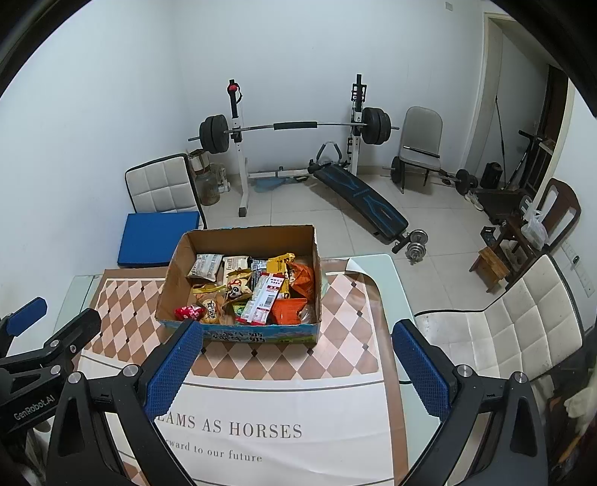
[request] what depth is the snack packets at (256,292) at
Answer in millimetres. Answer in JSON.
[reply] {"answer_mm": 486}
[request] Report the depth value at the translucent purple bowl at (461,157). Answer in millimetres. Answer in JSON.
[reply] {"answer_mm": null}
